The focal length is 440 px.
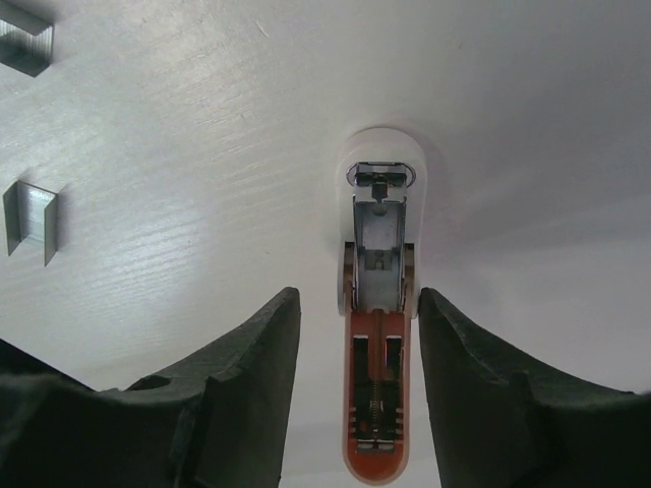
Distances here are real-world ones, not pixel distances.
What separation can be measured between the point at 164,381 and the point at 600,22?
120 millimetres

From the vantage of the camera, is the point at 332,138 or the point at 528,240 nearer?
the point at 332,138

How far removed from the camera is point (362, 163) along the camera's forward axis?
0.414ft

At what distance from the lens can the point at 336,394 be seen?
0.252 metres

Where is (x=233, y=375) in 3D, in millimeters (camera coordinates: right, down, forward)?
(-16, 23, 78)

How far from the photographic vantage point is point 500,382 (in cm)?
6.9

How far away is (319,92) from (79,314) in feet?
0.538

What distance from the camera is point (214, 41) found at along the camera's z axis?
0.112m

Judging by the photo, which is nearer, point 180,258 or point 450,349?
point 450,349

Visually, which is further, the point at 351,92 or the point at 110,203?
the point at 110,203

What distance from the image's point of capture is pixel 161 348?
0.751 feet

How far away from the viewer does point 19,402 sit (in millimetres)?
35

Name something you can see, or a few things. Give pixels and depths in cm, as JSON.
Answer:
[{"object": "stapler", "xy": [376, 244], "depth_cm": 13.9}]

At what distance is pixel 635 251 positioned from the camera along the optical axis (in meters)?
0.147

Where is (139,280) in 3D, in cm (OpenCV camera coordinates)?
(-7.6, 1.5, 18.8)

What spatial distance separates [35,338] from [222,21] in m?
0.201

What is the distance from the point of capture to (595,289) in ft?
0.536

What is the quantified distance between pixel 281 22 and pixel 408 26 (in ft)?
0.100
